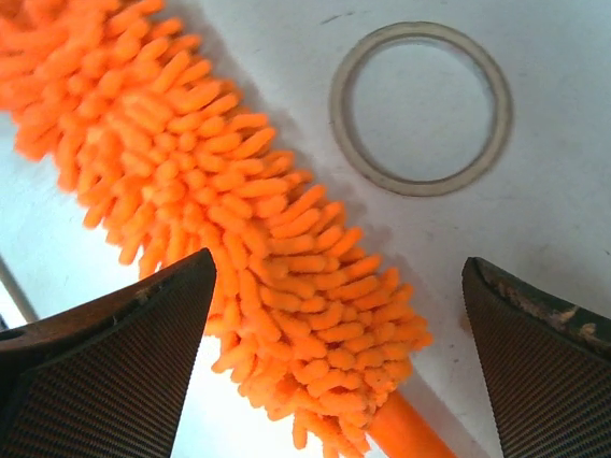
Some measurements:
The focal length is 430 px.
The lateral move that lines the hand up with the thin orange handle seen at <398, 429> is twenty-seven millimetres to the right.
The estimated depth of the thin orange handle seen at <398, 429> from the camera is one hundred eighty-eight millimetres.
